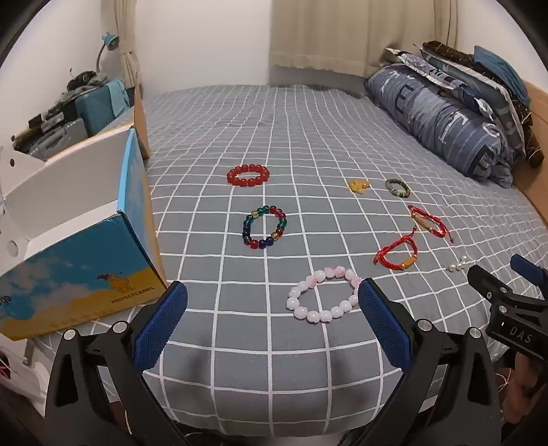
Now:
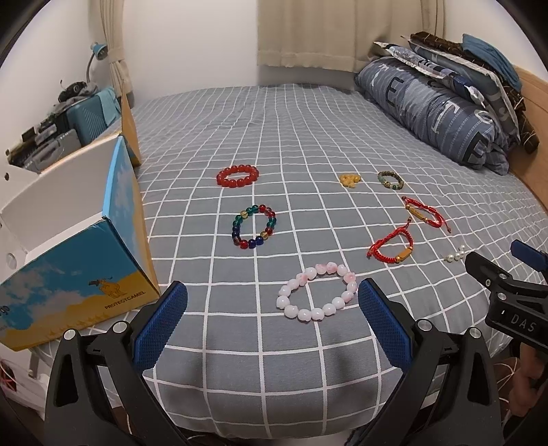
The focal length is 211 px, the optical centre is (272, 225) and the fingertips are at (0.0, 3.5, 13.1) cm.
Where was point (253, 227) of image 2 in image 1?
[263, 228]
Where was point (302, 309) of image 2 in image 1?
[311, 311]
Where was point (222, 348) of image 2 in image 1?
[231, 346]
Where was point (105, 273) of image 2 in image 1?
[115, 268]
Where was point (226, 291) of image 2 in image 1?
[237, 290]
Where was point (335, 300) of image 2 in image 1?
[342, 303]
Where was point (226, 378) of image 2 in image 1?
[234, 376]
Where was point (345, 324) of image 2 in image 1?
[351, 327]
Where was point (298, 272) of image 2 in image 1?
[307, 274]
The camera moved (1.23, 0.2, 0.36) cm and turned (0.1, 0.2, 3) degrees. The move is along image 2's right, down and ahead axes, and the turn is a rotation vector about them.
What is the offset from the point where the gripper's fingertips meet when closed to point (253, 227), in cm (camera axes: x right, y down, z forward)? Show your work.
Match in image 1: (263, 228)
Lens distortion: small
Corrected for the turn = (263, 228) rotated by (-0.1, -0.2, -3) degrees = (262, 229)
Disparity in x = 262 - 253 = 9 px, too small to triangulate
Depth by eye ≈ 27.1 cm
Right of the camera = (x - centre x) * depth / focal length = (253 - 272) * 27.1 / 211 = -2.4 cm
Down from the camera = (y - centre y) * depth / focal length = (227 - 225) * 27.1 / 211 = 0.3 cm
Offset = (right, down, depth) - fingertips = (-2.4, 0.3, 27.1) - (0.0, 3.5, 13.1) = (-2.4, -3.2, 14.0) cm
Is that point where the fingertips would close? no
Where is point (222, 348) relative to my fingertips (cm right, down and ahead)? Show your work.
Match in image 1: (231, 346)
Lens distortion: too large to triangulate
Depth by eye ≈ 15.5 cm
Right of the camera ≈ -4.3 cm
Down from the camera ≈ 10.5 cm
Offset = (right, down, depth) - fingertips = (-4.3, 10.5, 15.5) - (0.0, 3.5, 13.1) = (-4.3, 7.0, 2.4) cm
Is that point where the fingertips would close? no
